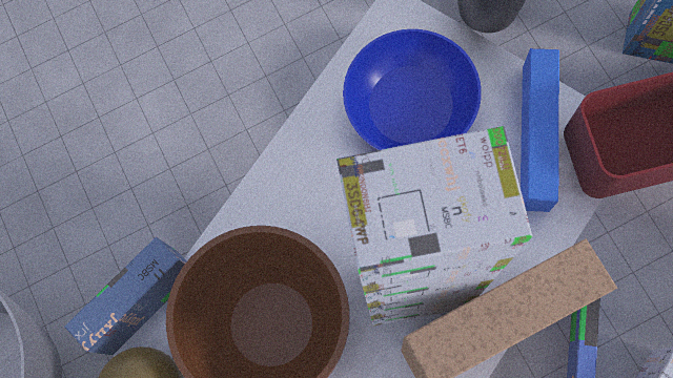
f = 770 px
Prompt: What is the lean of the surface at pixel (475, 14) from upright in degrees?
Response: 5

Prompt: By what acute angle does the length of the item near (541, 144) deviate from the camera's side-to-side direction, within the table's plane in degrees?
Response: 85

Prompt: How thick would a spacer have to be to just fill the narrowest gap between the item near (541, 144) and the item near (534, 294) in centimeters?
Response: 5

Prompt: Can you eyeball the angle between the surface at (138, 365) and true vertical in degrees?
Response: 55

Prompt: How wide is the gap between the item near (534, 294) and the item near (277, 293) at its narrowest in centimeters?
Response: 3

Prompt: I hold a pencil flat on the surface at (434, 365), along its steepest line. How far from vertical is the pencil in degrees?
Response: 90

